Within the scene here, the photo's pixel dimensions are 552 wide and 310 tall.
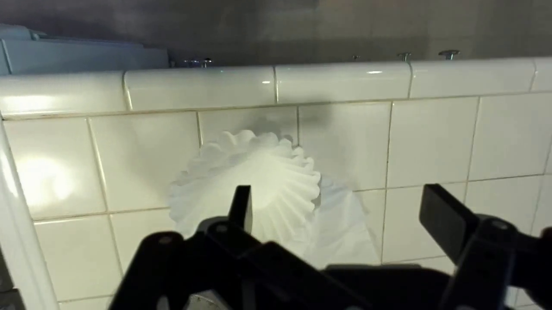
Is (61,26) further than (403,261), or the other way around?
(61,26)

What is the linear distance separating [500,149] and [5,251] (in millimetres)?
613

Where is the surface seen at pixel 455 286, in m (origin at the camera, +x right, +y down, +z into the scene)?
(0.043, 0.031, 0.077)

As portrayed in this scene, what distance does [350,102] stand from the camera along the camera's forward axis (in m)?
0.367

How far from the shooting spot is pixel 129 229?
37.6 centimetres

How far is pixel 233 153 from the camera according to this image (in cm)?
32.0

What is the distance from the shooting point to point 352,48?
51.73 inches

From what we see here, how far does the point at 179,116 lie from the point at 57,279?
0.832 feet

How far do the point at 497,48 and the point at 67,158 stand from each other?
1655 mm

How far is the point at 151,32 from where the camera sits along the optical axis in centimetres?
119.9

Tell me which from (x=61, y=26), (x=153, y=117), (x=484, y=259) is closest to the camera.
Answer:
(x=484, y=259)

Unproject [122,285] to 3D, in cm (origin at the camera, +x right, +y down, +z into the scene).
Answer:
(-4.3, 3.6, 8.7)

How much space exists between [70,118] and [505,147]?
0.518 meters

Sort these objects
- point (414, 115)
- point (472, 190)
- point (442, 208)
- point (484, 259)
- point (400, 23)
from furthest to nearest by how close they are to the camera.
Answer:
point (400, 23), point (472, 190), point (414, 115), point (442, 208), point (484, 259)

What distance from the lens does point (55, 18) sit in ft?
3.730

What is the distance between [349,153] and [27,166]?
35.9cm

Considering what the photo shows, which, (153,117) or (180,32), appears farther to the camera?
(180,32)

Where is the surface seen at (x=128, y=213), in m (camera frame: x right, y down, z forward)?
(-0.175, 0.067, 0.370)

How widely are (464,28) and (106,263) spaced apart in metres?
1.545

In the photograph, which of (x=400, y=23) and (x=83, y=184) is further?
(x=400, y=23)

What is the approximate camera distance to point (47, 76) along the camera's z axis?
321 millimetres

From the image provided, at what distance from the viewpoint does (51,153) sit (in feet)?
1.111

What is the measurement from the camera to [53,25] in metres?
1.144
